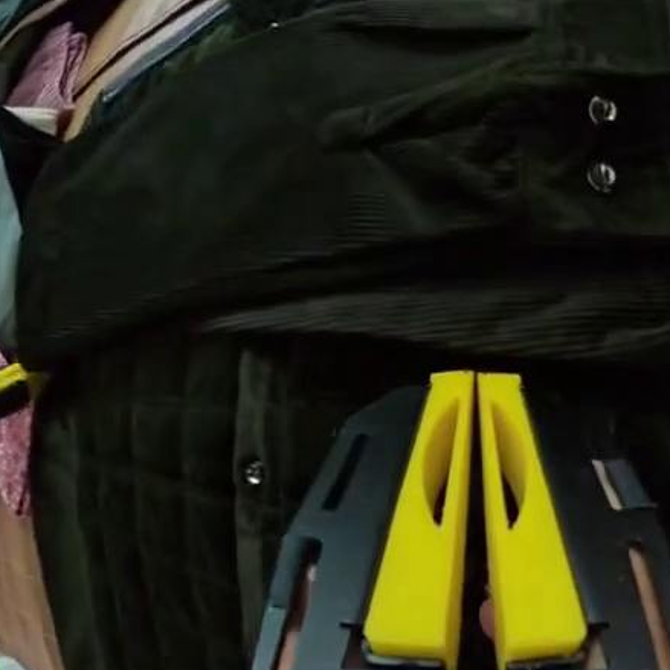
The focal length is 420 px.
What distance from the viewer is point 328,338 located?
0.193 metres

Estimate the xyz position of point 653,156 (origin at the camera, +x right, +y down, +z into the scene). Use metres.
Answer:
(0.116, -0.076, 0.126)

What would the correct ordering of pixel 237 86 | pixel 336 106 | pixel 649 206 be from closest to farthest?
1. pixel 649 206
2. pixel 336 106
3. pixel 237 86

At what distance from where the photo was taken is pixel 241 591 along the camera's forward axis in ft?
0.685

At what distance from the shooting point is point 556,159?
14.1 centimetres

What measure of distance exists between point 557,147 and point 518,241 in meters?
0.041

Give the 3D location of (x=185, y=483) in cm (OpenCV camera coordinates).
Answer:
(-9.3, 8.3, 24.4)

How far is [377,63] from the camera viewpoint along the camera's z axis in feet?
0.669

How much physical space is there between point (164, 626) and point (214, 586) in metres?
0.085

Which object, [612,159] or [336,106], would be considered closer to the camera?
[612,159]

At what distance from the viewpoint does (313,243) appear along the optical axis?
0.200 meters

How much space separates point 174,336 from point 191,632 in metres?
0.189

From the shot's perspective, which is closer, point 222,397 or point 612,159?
point 612,159

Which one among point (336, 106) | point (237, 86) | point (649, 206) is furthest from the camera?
point (237, 86)

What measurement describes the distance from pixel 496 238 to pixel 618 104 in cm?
7.5

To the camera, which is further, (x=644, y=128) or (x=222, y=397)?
(x=222, y=397)

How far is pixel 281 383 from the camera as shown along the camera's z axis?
21.0 cm

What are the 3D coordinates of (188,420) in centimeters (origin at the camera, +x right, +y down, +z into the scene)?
(-8.8, 4.6, 24.7)

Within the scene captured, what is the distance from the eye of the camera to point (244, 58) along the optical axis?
260mm

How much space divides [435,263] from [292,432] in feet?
0.338

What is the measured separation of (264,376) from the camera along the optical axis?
0.214 meters

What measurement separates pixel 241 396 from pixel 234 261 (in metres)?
0.068

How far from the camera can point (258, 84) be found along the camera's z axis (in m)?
0.244
